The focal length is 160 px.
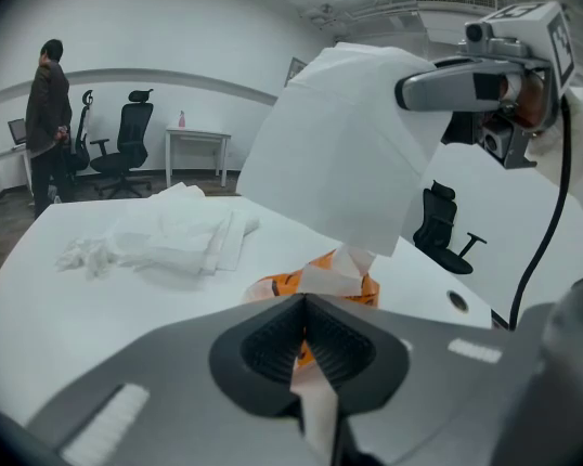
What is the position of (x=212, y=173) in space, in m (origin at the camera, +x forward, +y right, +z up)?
(2.221, -1.184, 0.864)

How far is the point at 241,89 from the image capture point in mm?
1626

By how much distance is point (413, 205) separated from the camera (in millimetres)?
1597

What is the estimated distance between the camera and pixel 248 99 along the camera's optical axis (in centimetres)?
176.0

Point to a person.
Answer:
(48, 115)

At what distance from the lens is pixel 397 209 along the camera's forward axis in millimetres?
124

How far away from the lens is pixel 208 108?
1.607 m

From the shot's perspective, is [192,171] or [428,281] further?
[192,171]

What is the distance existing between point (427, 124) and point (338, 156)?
8.1cm

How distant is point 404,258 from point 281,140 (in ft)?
1.209

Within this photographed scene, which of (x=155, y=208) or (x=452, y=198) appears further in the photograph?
(x=452, y=198)

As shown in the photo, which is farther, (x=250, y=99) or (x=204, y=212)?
(x=250, y=99)

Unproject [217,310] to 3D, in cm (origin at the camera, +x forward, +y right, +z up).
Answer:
(16.3, -8.0, -8.5)

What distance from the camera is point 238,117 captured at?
1871mm

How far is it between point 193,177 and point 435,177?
299.2 centimetres

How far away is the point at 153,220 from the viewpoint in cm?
19.1

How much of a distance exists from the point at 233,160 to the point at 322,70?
254.0 centimetres

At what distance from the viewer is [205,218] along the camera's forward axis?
0.240 m
